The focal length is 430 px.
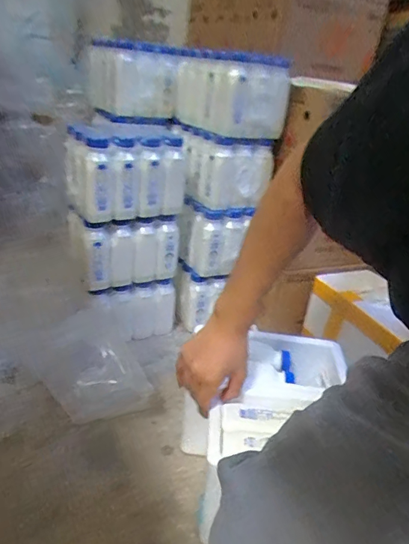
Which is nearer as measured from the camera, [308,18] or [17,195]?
[308,18]

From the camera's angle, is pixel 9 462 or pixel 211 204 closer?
pixel 9 462

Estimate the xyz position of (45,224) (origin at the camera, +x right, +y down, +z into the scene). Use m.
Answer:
(-0.408, -0.121, 1.105)

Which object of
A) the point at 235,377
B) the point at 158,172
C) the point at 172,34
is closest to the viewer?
the point at 235,377

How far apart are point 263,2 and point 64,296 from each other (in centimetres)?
84.0

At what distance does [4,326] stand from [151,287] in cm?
30.9

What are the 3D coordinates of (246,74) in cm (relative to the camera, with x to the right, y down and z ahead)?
(7.7, -36.5, 79.5)

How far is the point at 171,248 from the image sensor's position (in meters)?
0.903

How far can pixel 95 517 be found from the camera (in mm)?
611

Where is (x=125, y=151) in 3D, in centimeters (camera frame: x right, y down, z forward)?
(-13.9, -21.3, 75.6)

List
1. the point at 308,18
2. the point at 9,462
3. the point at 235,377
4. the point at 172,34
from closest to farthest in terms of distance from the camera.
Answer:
the point at 235,377 < the point at 9,462 < the point at 308,18 < the point at 172,34

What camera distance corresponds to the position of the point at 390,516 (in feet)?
0.770

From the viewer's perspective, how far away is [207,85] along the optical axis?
2.836 ft

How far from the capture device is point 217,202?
2.990ft

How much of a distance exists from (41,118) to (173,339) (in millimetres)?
626

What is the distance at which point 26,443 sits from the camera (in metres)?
0.700

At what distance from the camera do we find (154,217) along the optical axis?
844 millimetres

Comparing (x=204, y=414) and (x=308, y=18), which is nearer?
(x=204, y=414)

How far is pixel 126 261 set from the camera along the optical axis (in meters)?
0.866

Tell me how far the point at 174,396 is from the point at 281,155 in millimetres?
545

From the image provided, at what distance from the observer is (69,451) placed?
2.270 feet

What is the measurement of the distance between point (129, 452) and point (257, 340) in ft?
0.924

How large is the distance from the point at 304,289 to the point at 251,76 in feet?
1.523
